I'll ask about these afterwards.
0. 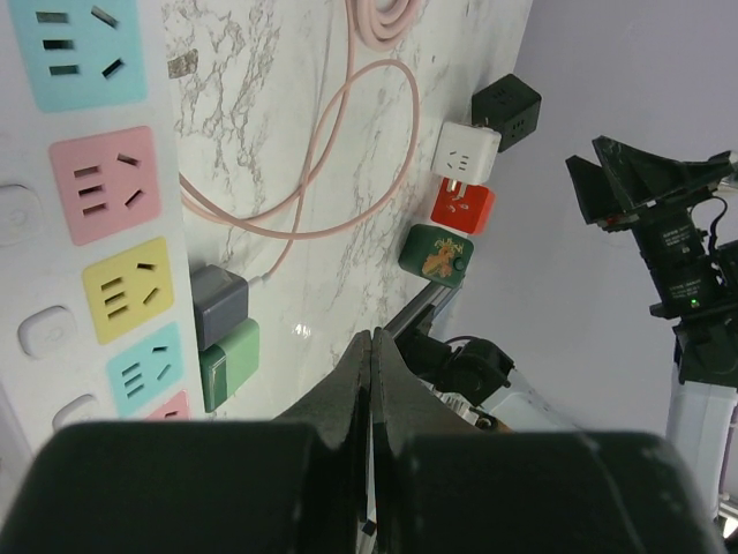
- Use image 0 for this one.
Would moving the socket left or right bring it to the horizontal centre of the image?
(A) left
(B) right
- B
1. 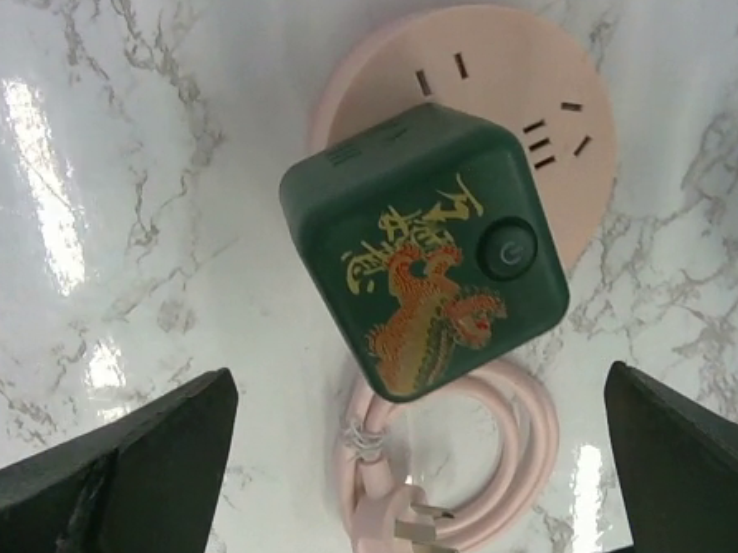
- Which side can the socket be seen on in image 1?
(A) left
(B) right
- B
